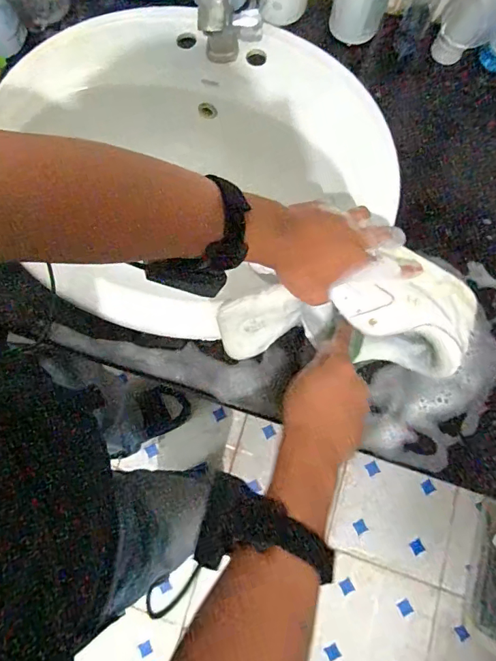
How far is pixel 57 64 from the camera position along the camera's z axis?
21.53 inches

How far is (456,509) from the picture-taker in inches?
48.78

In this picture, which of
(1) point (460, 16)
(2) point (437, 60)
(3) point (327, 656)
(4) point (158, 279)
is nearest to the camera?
(4) point (158, 279)

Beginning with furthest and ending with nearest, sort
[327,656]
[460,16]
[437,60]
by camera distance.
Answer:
[327,656] > [437,60] > [460,16]

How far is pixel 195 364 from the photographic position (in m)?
0.533

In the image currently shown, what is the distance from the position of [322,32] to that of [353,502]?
113.6 cm

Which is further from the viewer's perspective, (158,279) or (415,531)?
(415,531)

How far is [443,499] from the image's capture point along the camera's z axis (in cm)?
124.8

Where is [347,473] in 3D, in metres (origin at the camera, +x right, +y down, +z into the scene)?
(0.255, 0.362, 1.232)

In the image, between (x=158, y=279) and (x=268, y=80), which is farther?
(x=268, y=80)

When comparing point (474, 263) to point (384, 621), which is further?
point (384, 621)

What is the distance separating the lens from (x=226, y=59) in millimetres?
546

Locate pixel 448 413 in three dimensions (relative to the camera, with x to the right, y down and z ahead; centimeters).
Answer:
(22.5, 8.9, 53.3)

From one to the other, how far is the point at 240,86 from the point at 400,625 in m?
1.303

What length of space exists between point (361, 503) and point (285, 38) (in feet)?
3.764

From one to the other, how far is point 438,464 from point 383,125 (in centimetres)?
41.6

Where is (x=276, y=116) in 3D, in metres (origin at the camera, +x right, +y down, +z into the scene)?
(0.038, -0.295, 0.576)

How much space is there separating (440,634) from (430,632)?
2.1 cm

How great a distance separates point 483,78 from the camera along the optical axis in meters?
0.580

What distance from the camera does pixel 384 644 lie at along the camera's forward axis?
1.227 meters

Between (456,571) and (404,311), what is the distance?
106.5 cm

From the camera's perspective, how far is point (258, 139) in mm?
589

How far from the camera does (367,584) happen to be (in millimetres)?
1236
